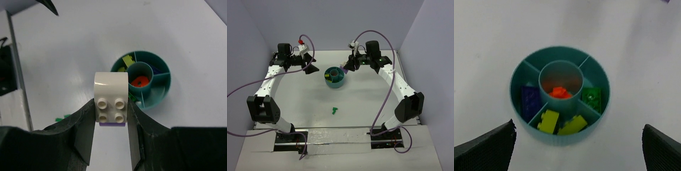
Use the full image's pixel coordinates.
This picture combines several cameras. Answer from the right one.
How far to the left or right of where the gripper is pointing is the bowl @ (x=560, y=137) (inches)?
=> Left 1.2in
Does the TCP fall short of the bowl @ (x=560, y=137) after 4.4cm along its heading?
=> Yep
